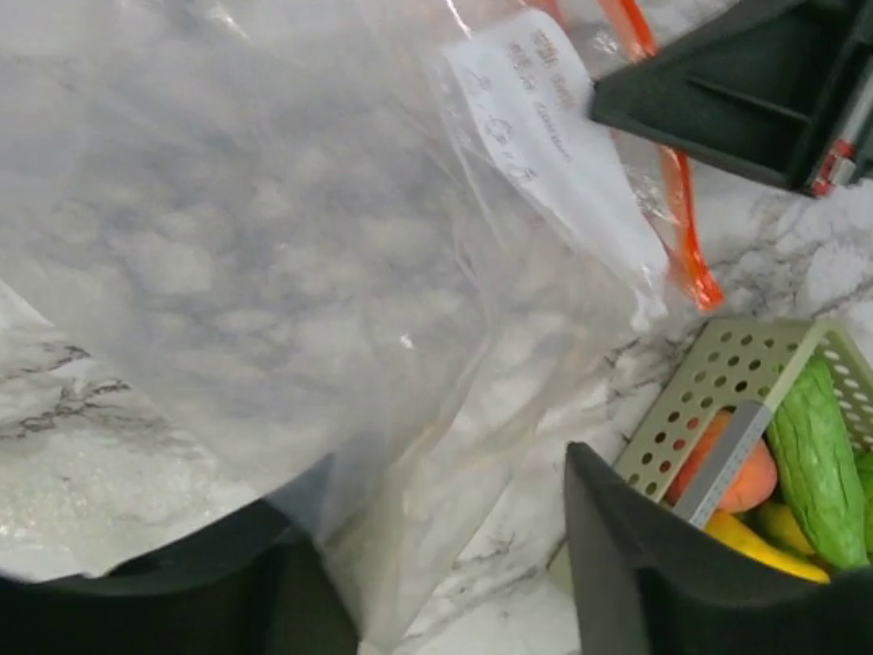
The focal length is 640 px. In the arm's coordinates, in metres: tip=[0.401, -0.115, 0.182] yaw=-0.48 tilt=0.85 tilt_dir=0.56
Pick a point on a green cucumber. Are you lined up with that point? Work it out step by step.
Green cucumber: pixel (808, 441)
Where the gripper would land if it went straight down: (305, 367)
Offset right in the image: about 0.247 m
Offset up in the image: about -0.051 m
Image right, in the arm's axes = (cos(yaw), sin(yaw)) = (cos(-0.48), sin(-0.48)) = (0.887, -0.462)
Image up, in the arm's axes = (-sin(yaw), cos(yaw)) = (0.462, 0.887)
Move = offset right * image right + offset up * image up = 0.247 * (0.887, -0.462) + (-0.051) * (0.462, 0.887) = (0.196, -0.159) m
New position = tip + move = (0.401, -0.115) + (0.196, -0.159) = (0.597, -0.274) m
Distance to move = sqrt(0.196^2 + (-0.159)^2) = 0.252 m
Lined up (within 0.02 m)? 0.252 >= 0.02, so no
